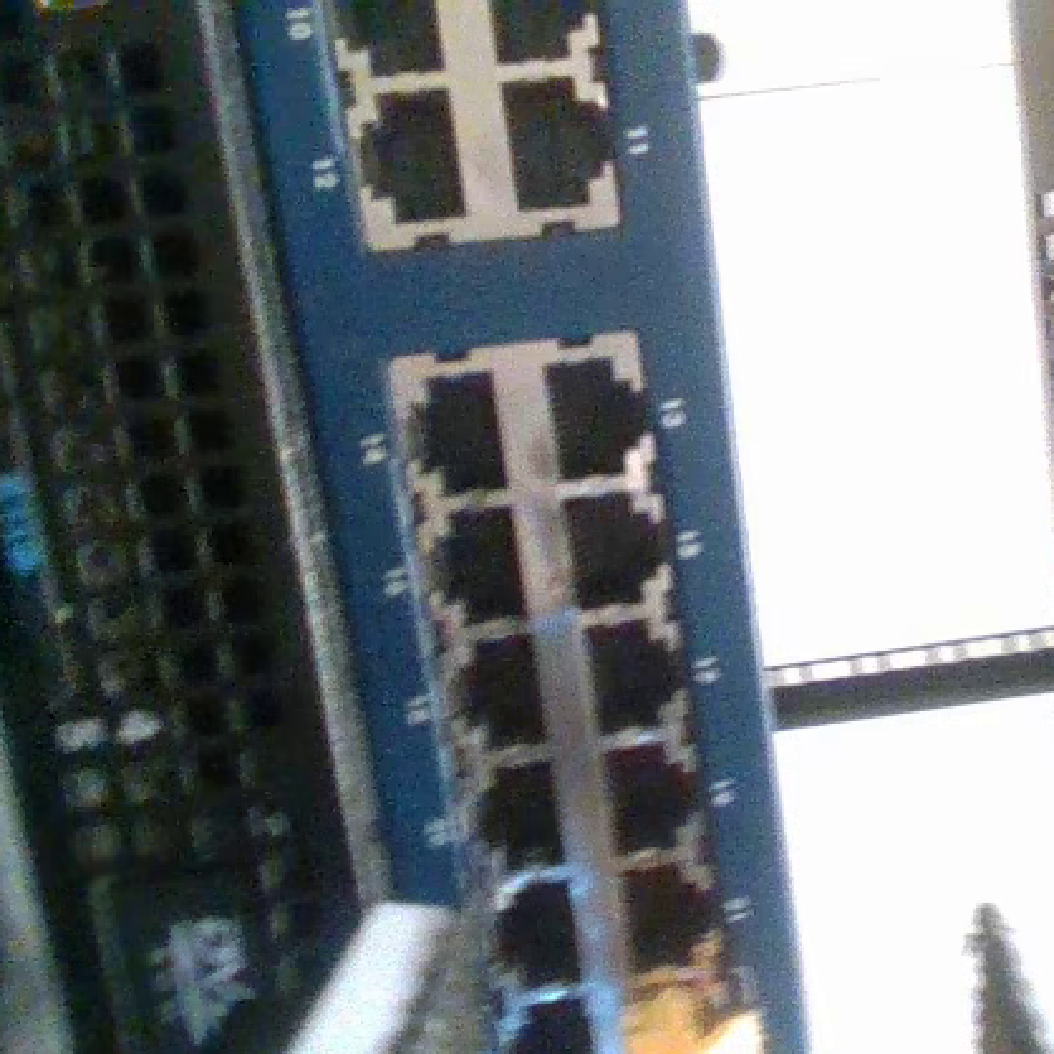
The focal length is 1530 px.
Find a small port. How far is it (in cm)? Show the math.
Position in the image: (535, 921)
Opposite edges: (529, 886), (543, 984)
Span in the image = sqrt((543 - 529)**2 + (984 - 886)**2) = 99 px
Actual span ~ 1.1 cm
Distance from the camera = focal length * actual span / span in the image = 1530 * 1.1 / 99 = 17.0 cm
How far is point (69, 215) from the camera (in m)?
0.143
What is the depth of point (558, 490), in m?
0.162
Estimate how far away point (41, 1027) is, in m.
0.154
